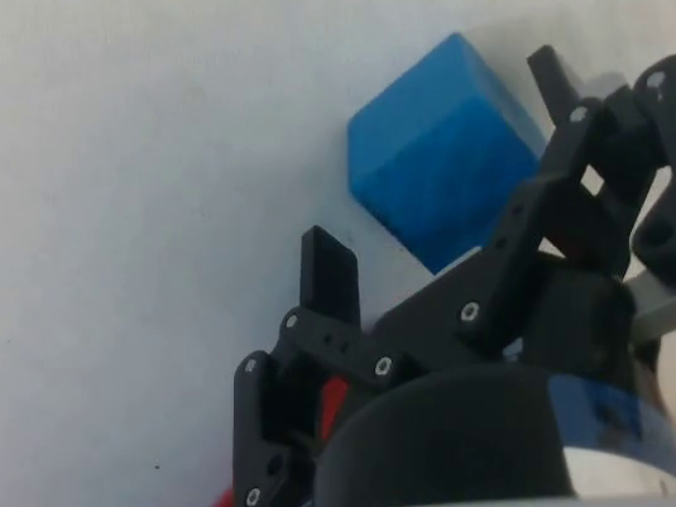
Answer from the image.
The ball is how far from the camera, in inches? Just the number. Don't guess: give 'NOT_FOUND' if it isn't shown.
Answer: NOT_FOUND
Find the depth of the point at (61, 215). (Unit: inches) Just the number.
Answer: 11.9
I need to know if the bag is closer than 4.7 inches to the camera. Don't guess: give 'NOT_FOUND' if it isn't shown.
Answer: NOT_FOUND
